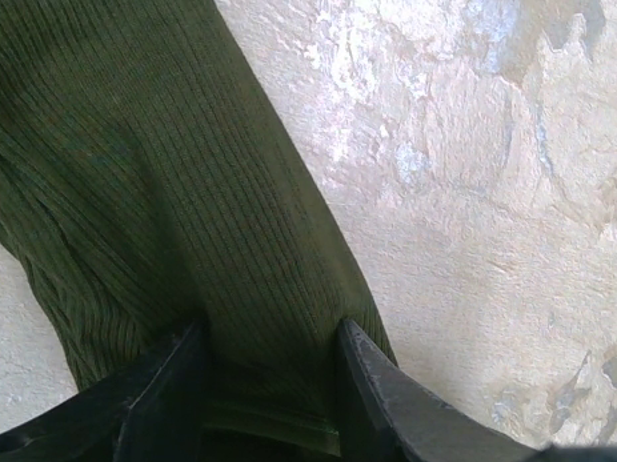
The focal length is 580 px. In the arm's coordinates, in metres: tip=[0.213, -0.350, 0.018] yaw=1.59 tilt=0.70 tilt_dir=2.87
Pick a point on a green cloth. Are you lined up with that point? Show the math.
Green cloth: at (116, 157)
Spot straight below the gripper: (271, 329)
Gap right in the image ≈ -0.035 m
Gap up in the image ≈ 0.044 m
Image right, in the arm's axes = (cos(yaw), sin(yaw)) = (cos(1.59), sin(1.59)) = (-0.019, 1.000)
Image up, in the arm's axes = (-sin(yaw), cos(yaw)) = (-1.000, -0.019)
Move = gap right × image right + gap up × image up = -0.035 × (-0.019, 1.000) + 0.044 × (-1.000, -0.019) = (-0.043, -0.036) m
Goal = tip + move = (0.213, -0.350) + (-0.043, -0.036) = (0.170, -0.386) m
Distance to move = √((-0.043)² + (-0.036)²) = 0.056 m
Lined up (within 0.02 m)? 0.056 ≥ 0.02, so no
